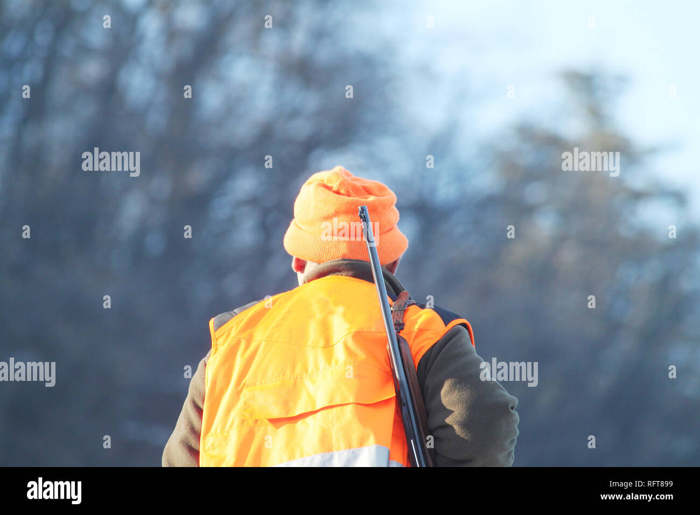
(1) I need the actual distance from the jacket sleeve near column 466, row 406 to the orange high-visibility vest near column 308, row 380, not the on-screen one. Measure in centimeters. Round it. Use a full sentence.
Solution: The vector from the jacket sleeve near column 466, row 406 to the orange high-visibility vest near column 308, row 380 has a length of 26 cm.
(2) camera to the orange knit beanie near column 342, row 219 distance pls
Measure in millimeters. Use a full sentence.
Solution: The orange knit beanie near column 342, row 219 appears at a camera distance of 1941 mm.
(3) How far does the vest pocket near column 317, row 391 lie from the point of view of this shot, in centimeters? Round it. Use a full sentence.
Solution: The depth of the vest pocket near column 317, row 391 is 169 cm.
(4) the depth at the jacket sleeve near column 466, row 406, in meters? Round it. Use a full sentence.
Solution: The estimated depth of the jacket sleeve near column 466, row 406 from the camera is 1.69 m.
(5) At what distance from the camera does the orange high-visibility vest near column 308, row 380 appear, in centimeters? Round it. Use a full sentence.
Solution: From the viewpoint of this photo, the orange high-visibility vest near column 308, row 380 is 171 cm away.
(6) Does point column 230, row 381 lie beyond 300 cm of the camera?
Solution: no
